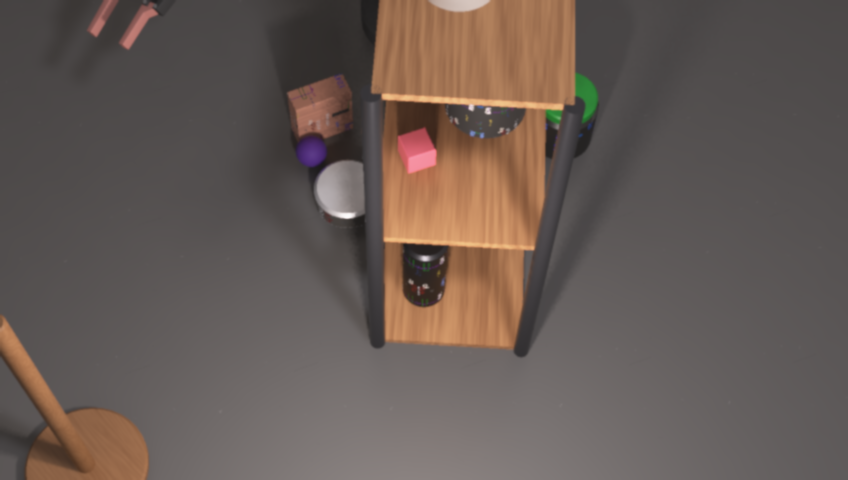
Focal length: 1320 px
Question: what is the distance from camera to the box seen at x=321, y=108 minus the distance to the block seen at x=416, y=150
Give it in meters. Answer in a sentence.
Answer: Compared with the block seen at x=416, y=150, the box seen at x=321, y=108 is farther from the lens by 0.30 m.

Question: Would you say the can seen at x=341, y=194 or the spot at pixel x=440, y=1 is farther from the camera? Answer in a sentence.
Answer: Out of the can seen at x=341, y=194 and the spot at pixel x=440, y=1, the one further from the camera is the can seen at x=341, y=194.

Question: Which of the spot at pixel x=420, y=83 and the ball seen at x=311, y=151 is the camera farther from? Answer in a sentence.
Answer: Comparing how far the spot at pixel x=420, y=83 and the ball seen at x=311, y=151 are from the camera, the farther is the ball seen at x=311, y=151.

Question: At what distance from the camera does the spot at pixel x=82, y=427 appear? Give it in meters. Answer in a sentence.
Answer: The spot at pixel x=82, y=427 has a depth from the camera of 1.54 m.

